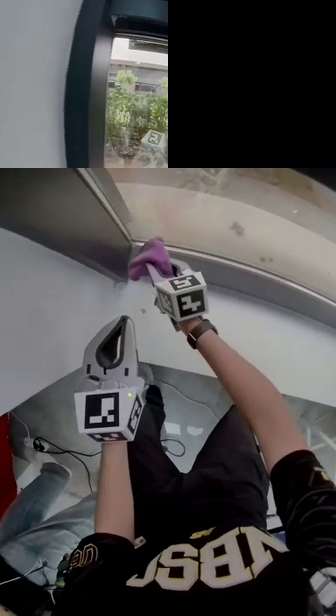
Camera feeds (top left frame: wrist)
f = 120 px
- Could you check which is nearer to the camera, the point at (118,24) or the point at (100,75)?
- The point at (100,75)
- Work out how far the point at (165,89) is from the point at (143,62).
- Approx. 10.2 centimetres
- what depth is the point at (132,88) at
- Approx. 32.9 centimetres
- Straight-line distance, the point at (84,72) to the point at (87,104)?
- Approx. 5.1 centimetres
